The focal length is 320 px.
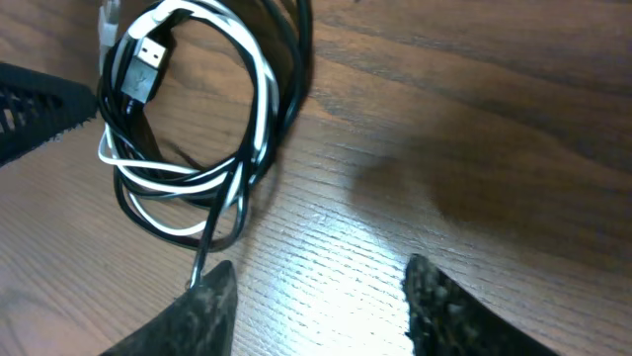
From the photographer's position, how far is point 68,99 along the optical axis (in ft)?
0.538

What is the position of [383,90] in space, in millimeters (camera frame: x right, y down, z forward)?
(27, -33, 124)

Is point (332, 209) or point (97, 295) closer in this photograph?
point (332, 209)

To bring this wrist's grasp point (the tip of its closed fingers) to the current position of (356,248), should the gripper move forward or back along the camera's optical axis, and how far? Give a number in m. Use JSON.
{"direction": "forward", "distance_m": 0.038}

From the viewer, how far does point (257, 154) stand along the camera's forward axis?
0.140 m

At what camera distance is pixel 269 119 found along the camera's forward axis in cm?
13.6

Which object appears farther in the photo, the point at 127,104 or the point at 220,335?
the point at 127,104

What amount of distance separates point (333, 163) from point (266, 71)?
1.88 inches

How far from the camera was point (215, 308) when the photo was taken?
8.7 cm

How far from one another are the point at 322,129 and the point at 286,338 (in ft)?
0.325

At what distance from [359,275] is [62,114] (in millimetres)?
167

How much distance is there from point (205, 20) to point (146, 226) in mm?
118

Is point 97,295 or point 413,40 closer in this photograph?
point 413,40

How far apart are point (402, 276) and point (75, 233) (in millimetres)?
223

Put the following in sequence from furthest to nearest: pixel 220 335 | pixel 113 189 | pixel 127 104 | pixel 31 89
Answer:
pixel 113 189
pixel 127 104
pixel 31 89
pixel 220 335

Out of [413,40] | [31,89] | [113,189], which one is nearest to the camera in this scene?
[413,40]

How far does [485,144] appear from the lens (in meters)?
0.110

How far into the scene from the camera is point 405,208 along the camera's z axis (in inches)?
4.86

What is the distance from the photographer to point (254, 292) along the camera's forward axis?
0.516 ft

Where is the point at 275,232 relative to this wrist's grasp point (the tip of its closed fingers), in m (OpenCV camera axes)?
(-0.018, -0.009, 0.055)

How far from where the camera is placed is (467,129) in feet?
0.369

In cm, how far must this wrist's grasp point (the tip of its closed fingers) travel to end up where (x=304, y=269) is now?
5.0

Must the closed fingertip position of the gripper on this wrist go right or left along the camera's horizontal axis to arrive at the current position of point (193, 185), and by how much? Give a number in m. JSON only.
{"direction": "left", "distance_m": 0.060}

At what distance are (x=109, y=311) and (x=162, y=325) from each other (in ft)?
0.617

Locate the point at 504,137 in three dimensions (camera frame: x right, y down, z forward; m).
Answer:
(0.065, -0.013, 0.108)

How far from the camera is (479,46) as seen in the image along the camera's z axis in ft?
0.357

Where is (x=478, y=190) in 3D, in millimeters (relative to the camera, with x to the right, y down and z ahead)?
(58, 5, 112)
